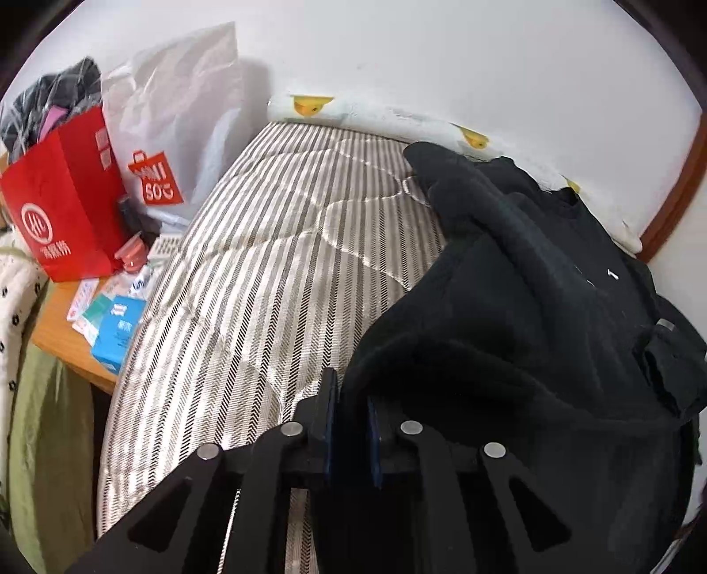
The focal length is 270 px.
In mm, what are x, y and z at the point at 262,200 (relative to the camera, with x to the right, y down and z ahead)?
(-73, -88, 205)

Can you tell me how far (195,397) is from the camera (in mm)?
115

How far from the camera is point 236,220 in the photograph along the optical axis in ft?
0.62

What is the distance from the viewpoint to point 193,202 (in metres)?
0.32

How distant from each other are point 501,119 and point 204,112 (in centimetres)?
45.3

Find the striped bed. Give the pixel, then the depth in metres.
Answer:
(275, 273), 0.165 metres

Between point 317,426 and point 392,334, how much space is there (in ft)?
0.18

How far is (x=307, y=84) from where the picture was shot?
307mm

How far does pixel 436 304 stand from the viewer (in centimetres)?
13.3

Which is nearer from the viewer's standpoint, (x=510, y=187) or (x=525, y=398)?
(x=525, y=398)

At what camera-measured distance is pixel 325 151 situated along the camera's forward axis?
273 millimetres

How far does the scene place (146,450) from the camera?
0.303 feet

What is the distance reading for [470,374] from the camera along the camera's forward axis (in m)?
0.12

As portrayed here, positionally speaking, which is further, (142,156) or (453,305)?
(142,156)

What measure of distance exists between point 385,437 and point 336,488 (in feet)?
0.14

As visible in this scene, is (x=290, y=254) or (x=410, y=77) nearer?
(x=290, y=254)

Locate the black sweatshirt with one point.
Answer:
(521, 335)

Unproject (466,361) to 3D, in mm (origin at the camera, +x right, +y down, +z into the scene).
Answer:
(56, 27, 120)

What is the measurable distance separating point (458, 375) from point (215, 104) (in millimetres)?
404
